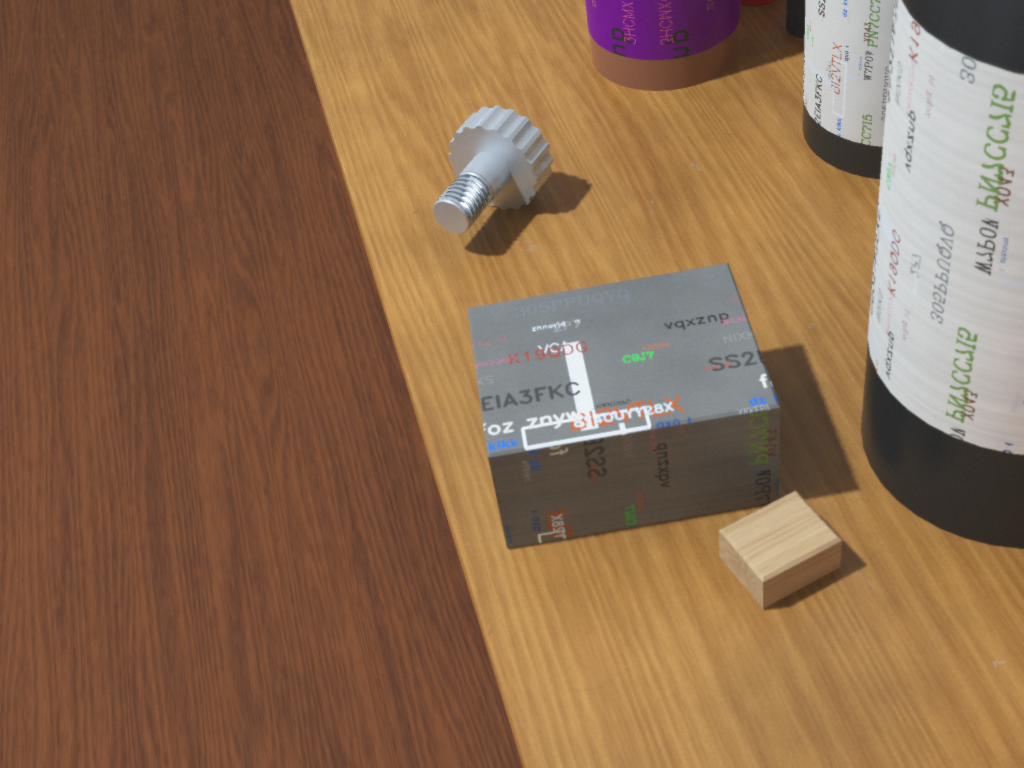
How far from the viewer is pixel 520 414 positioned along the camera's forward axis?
392 millimetres

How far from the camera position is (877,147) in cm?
50.4

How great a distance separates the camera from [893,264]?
35.7 centimetres

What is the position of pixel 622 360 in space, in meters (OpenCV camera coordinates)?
(0.033, -0.007, 0.402)

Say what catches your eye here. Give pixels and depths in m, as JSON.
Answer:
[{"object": "box", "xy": [624, 405], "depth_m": 0.389}]

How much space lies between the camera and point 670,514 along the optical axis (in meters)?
0.41

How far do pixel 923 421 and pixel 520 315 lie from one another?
12.4 cm

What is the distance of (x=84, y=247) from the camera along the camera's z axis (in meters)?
1.91

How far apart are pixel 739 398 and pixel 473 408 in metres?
0.10

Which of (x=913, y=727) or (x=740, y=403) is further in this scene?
(x=740, y=403)

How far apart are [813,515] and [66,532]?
1.30m

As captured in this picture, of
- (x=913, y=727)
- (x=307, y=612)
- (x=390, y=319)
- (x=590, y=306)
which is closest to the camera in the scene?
(x=913, y=727)

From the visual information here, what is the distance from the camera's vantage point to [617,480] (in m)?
0.40

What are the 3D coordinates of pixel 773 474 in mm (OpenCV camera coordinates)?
(77, 27, 402)

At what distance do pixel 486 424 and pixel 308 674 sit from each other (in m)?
1.03

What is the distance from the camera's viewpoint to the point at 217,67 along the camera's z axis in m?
2.21

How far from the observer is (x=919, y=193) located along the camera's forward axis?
331 millimetres

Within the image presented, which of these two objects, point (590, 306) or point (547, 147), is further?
point (547, 147)
